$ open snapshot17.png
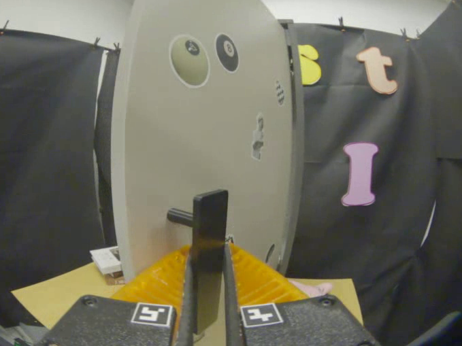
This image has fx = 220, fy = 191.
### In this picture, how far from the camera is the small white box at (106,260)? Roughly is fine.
71 cm

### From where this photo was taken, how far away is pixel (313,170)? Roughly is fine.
95 cm

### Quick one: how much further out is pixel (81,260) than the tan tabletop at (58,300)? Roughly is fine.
53 cm

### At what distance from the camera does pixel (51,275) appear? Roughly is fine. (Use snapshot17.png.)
85 cm

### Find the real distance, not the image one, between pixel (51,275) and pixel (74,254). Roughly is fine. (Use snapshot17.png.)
25 cm

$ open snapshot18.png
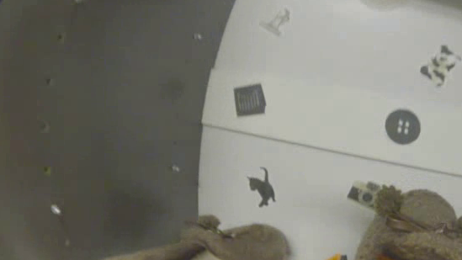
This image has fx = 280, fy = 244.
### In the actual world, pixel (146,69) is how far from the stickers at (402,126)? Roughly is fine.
25 cm

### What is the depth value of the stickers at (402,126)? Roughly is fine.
23 cm

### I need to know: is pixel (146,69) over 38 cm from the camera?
No

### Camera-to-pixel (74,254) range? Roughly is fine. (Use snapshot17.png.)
100 cm

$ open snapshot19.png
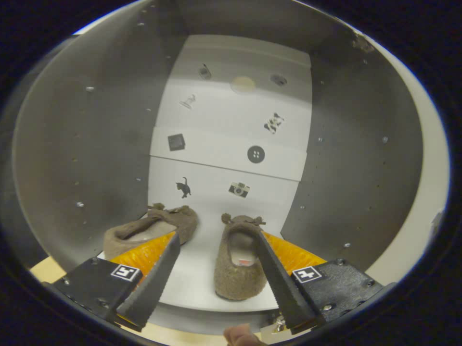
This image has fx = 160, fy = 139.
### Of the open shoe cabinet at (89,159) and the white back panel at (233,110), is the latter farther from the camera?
Yes

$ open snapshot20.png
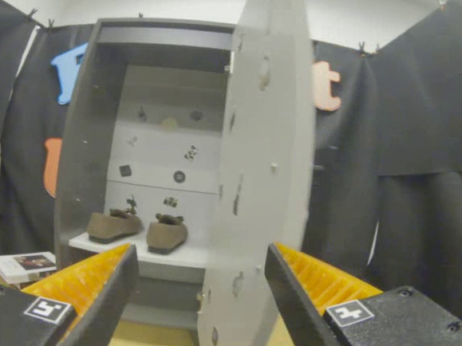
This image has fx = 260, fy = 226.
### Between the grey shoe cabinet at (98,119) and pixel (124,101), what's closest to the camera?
The grey shoe cabinet at (98,119)

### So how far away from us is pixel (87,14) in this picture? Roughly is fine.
145 cm

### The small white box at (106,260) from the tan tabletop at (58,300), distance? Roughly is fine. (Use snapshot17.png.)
30 cm

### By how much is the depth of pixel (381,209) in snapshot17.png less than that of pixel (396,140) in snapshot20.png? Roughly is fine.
15 cm

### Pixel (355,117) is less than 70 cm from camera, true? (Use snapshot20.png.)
No

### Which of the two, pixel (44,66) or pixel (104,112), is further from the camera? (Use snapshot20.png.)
Pixel (44,66)

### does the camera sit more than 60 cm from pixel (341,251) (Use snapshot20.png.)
Yes

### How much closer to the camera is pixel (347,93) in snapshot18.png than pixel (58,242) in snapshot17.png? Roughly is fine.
67 cm

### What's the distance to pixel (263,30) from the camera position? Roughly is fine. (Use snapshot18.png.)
31 cm

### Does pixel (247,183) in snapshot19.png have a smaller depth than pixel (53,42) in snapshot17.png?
Yes

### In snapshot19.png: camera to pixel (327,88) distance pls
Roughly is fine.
24 cm

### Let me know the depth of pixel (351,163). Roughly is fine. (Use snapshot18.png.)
26 cm

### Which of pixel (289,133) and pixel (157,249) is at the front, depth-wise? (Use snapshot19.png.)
Pixel (157,249)

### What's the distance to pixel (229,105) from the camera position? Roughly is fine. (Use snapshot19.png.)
31 cm

